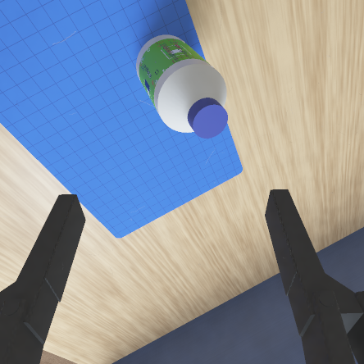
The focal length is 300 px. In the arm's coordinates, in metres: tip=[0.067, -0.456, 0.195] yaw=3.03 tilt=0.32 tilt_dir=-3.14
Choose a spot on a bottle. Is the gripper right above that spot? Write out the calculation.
Bottle: pixel (183, 87)
Where the gripper would land: (109, 54)
Offset right in the picture ≈ 0.045 m
Offset up in the picture ≈ 0.000 m
Picture right, in the arm's axes = (cos(yaw), sin(yaw)) = (cos(3.03), sin(3.03)) = (-0.994, 0.111)
Picture up, in the arm's axes = (-sin(yaw), cos(yaw)) = (-0.111, -0.994)
Move = offset right · picture right + offset up · picture up = 0.045 · (-0.994, 0.111) + 0.000 · (-0.111, -0.994) = (-0.045, 0.005) m
Goal = tip + move = (0.067, -0.456) + (-0.045, 0.005) = (0.022, -0.451) m
Distance to move = √((-0.045)² + 0.005²) = 0.045 m
Lined up (within 0.02 m)? 0.045 ≥ 0.02, so no
